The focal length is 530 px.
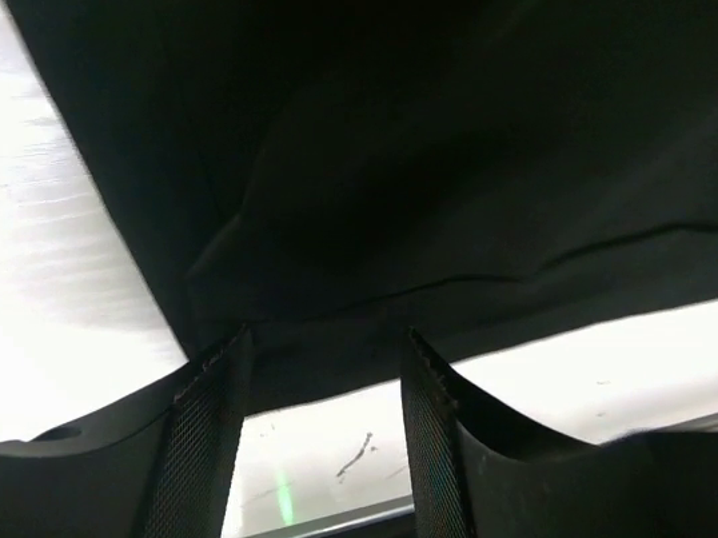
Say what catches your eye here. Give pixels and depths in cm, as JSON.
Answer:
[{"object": "hem", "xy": [318, 373], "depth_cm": 17.8}]

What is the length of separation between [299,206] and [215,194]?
0.065ft

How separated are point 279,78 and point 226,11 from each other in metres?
0.01

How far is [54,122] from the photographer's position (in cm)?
9.4

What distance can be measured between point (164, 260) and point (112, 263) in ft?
0.04

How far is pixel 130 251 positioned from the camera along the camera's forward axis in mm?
120

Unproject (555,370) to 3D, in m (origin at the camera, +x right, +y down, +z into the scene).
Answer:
(0.084, 0.044, 0.226)

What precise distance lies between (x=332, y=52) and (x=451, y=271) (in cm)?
7.8

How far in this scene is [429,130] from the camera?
0.12 metres

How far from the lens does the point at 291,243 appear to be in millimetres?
132

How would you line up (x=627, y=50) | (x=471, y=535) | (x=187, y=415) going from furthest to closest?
(x=627, y=50), (x=187, y=415), (x=471, y=535)

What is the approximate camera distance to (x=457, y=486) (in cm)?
7.2

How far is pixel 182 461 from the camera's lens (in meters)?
0.09

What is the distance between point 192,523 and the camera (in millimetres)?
91

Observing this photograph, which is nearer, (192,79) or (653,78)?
(192,79)

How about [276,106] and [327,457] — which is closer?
[276,106]

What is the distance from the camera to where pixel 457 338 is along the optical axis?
186 mm

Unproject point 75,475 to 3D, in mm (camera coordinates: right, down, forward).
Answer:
(-29, 21, 52)
